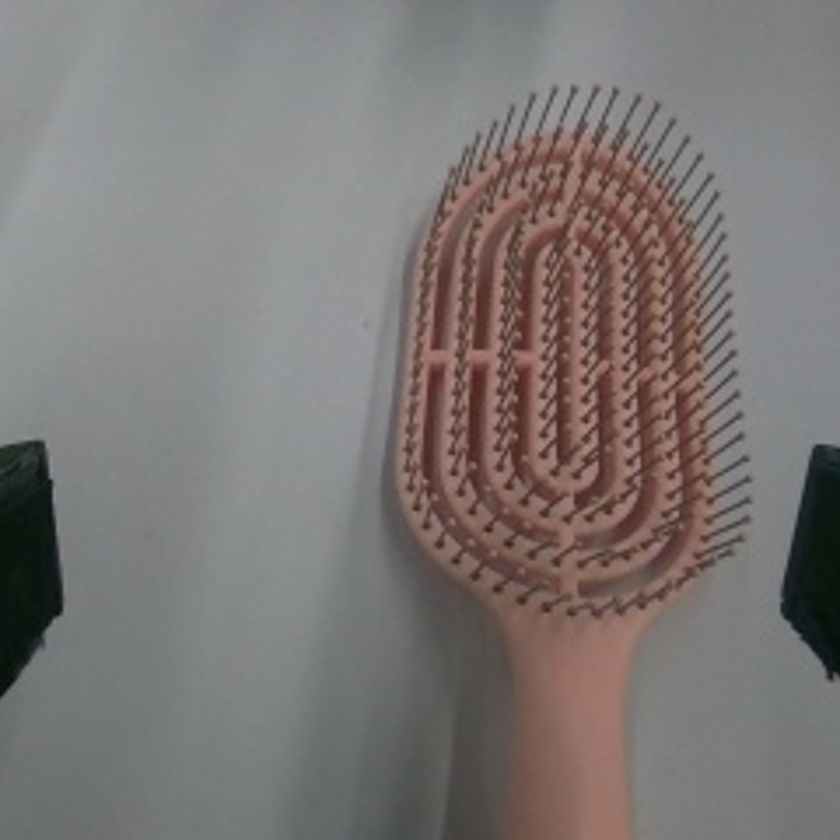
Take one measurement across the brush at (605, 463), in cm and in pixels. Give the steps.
True size ≈ 8.2 cm
Edges: (393, 463), (747, 463)
Size in the image = 747 - 393 = 354 px
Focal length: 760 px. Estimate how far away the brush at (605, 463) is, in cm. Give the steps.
Distance = focal length · true size / size in the image = 760 · 8.2 / 354 = 17.6 cm
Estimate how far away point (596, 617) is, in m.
0.144
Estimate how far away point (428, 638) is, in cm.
16.5
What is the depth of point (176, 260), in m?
0.201
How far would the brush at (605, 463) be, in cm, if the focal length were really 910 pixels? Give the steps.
Distance = focal length · true size / size in the image = 910 · 8.2 / 354 = 21.1 cm
